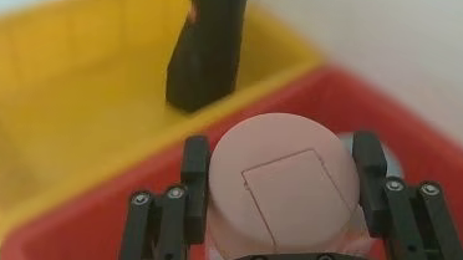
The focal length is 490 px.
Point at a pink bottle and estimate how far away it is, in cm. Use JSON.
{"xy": [276, 189], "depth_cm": 15.8}
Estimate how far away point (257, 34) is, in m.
0.391
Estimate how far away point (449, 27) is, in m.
0.285
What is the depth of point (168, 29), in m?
0.465
